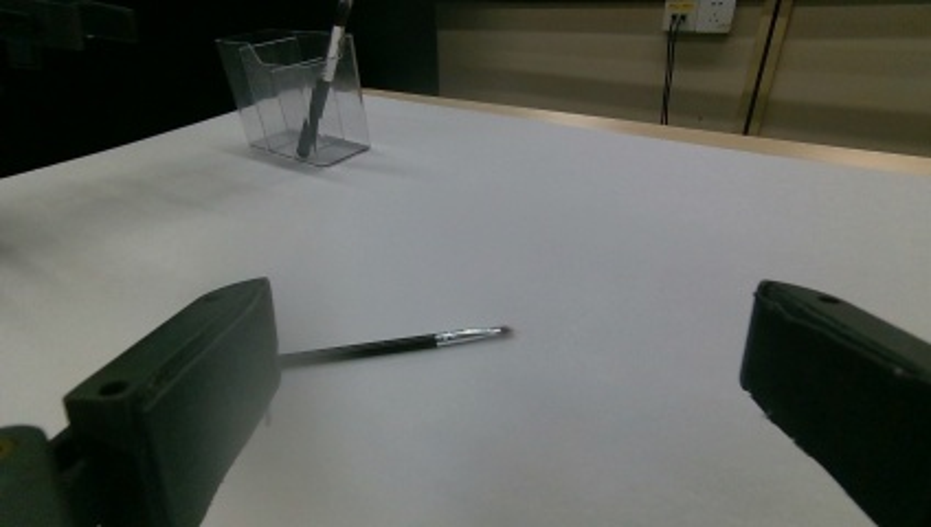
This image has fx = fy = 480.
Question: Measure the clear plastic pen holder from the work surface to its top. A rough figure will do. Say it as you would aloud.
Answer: ten centimetres

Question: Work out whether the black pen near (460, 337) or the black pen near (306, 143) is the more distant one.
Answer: the black pen near (306, 143)

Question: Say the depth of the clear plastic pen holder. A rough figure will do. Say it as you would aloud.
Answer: thirty-nine centimetres

